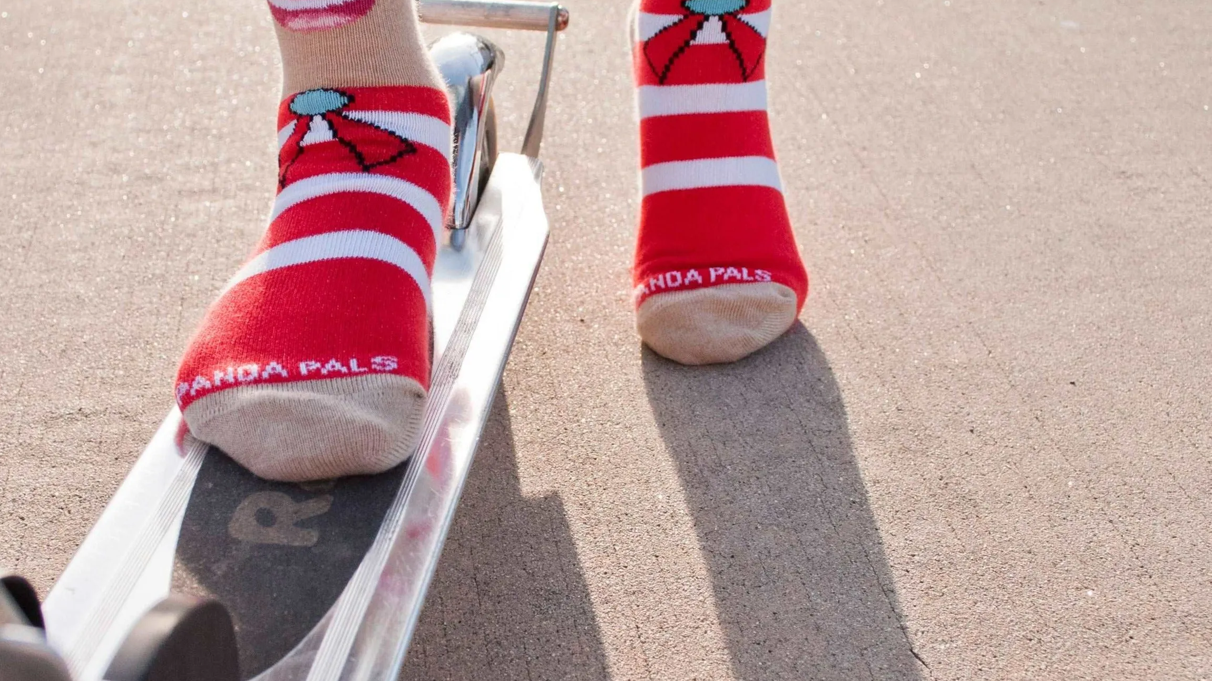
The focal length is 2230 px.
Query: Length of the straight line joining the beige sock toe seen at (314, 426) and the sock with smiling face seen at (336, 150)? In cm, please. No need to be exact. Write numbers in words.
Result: sixteen centimetres
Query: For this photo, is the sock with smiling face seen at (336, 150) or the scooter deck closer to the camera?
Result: the scooter deck
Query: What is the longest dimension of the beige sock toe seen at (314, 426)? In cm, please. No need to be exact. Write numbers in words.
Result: nine centimetres
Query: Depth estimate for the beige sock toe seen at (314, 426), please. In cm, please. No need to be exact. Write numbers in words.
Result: eighty-four centimetres
